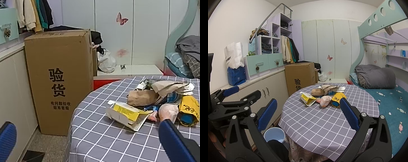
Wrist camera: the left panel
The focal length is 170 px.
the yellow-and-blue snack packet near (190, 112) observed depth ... 384 mm
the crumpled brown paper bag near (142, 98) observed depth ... 475 mm
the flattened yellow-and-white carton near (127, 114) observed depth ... 396 mm
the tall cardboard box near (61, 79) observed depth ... 1204 mm
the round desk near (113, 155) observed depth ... 331 mm
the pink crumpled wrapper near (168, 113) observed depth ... 373 mm
